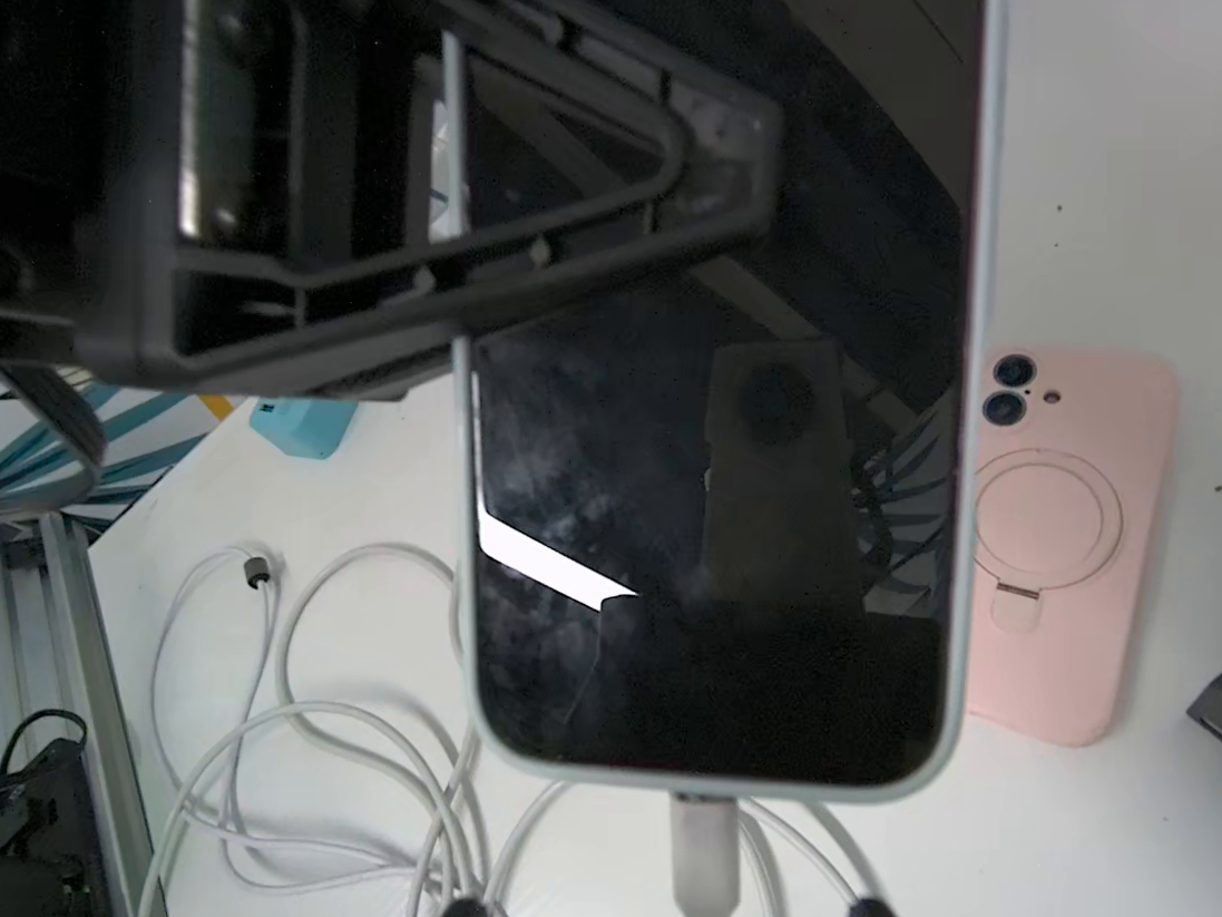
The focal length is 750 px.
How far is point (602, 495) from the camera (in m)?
0.10
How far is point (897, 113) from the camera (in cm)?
8.8
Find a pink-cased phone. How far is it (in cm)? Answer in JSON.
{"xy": [1076, 428], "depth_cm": 30.5}
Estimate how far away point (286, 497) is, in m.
0.48
